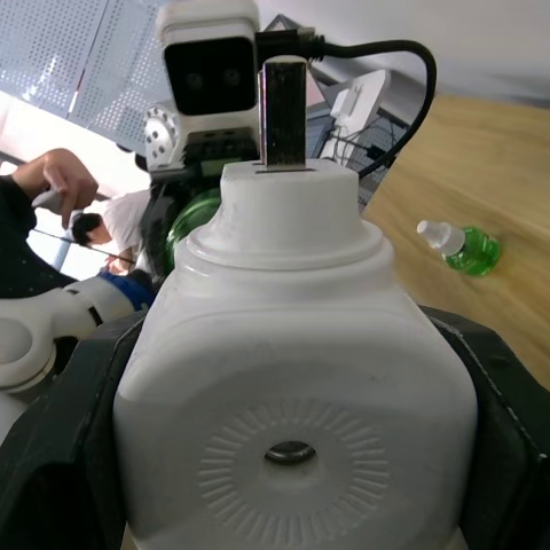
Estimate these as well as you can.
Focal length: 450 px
### Under the convention that brightness falls off with distance from the lens in a depth image, which object shows up more dimly, the metal prong or the bottle seen at 469,249?
the bottle

### If the arm picks up objects in order from the left of the image to the right, which does it grab first, the metal prong or the bottle seen at 469,249?
the metal prong

### Would the bottle seen at 469,249 need a longer hook than the metal prong to pull it in to the camera?
yes

### If you tore the picture into two strips with a vertical tear separating the bottle seen at 469,249 from the metal prong, which strip would the metal prong be on, the right or left strip?
left

